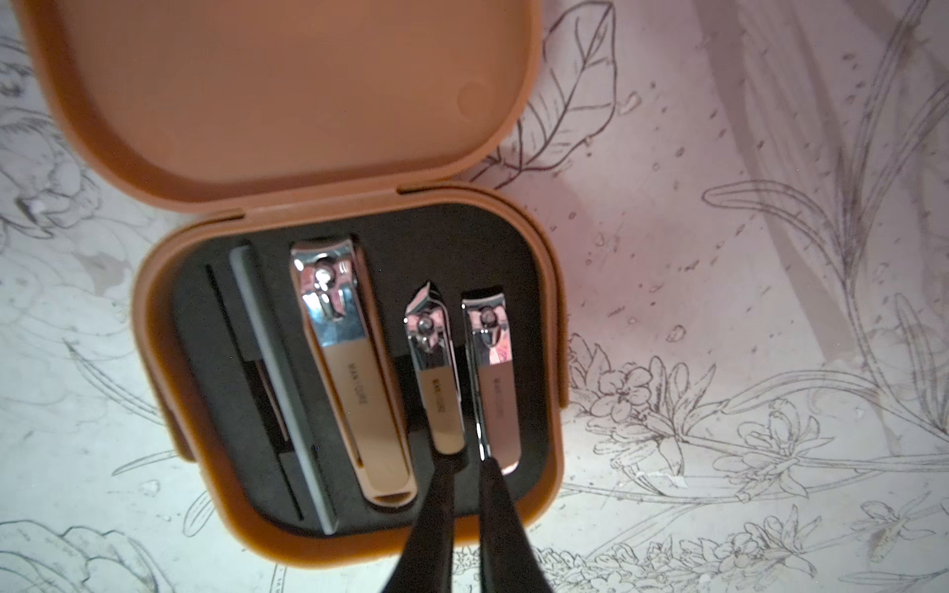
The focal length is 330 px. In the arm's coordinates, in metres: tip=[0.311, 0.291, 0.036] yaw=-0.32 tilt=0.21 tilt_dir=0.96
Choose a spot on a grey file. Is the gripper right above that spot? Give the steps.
Grey file: at (272, 369)
Where the gripper would land: (467, 449)
Error right in the image ~ -0.054 m
Error up in the image ~ 0.030 m
Image right, in the arm's axes = (cos(yaw), sin(yaw)) = (cos(-0.32), sin(-0.32)) = (0.949, -0.315)
Image up, in the arm's axes = (-sin(yaw), cos(yaw)) = (0.315, 0.949)
Move = error right * image right + error up * image up = -0.054 * (0.949, -0.315) + 0.030 * (0.315, 0.949) = (-0.042, 0.045) m
New position = tip + move = (0.311, 0.291) + (-0.042, 0.045) = (0.269, 0.336) m
Length of the move = sqrt((-0.042)**2 + 0.045**2) = 0.062 m
Lined up (within 0.02 m)? 0.062 >= 0.02, so no
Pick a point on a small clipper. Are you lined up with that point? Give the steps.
Small clipper: at (496, 380)
Where the gripper would land: (467, 449)
Error right in the image ~ 0.009 m
Error up in the image ~ 0.025 m
Image right, in the arm's axes = (cos(yaw), sin(yaw)) = (cos(-0.32), sin(-0.32)) = (0.949, -0.315)
Image up, in the arm's axes = (-sin(yaw), cos(yaw)) = (0.315, 0.949)
Move = error right * image right + error up * image up = 0.009 * (0.949, -0.315) + 0.025 * (0.315, 0.949) = (0.016, 0.021) m
New position = tip + move = (0.311, 0.291) + (0.016, 0.021) = (0.327, 0.312) m
Length of the move = sqrt(0.016**2 + 0.021**2) = 0.026 m
Lined up (within 0.02 m)? 0.026 >= 0.02, so no
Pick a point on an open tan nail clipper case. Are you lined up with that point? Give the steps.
Open tan nail clipper case: at (153, 334)
Where the gripper would land: (467, 449)
Error right in the image ~ -0.080 m
Error up in the image ~ 0.041 m
Image right, in the arm's axes = (cos(yaw), sin(yaw)) = (cos(-0.32), sin(-0.32)) = (0.949, -0.315)
Image up, in the arm's axes = (-sin(yaw), cos(yaw)) = (0.315, 0.949)
Move = error right * image right + error up * image up = -0.080 * (0.949, -0.315) + 0.041 * (0.315, 0.949) = (-0.063, 0.064) m
New position = tip + move = (0.311, 0.291) + (-0.063, 0.064) = (0.248, 0.355) m
Length of the move = sqrt((-0.063)**2 + 0.064**2) = 0.090 m
Lined up (within 0.02 m)? 0.090 >= 0.02, so no
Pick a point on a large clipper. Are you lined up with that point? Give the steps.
Large clipper: at (349, 369)
Where the gripper would land: (467, 449)
Error right in the image ~ -0.032 m
Error up in the image ~ 0.030 m
Image right, in the arm's axes = (cos(yaw), sin(yaw)) = (cos(-0.32), sin(-0.32)) = (0.949, -0.315)
Image up, in the arm's axes = (-sin(yaw), cos(yaw)) = (0.315, 0.949)
Move = error right * image right + error up * image up = -0.032 * (0.949, -0.315) + 0.030 * (0.315, 0.949) = (-0.021, 0.039) m
New position = tip + move = (0.311, 0.291) + (-0.021, 0.039) = (0.290, 0.330) m
Length of the move = sqrt((-0.021)**2 + 0.039**2) = 0.044 m
Lined up (within 0.02 m)? 0.044 >= 0.02, so no
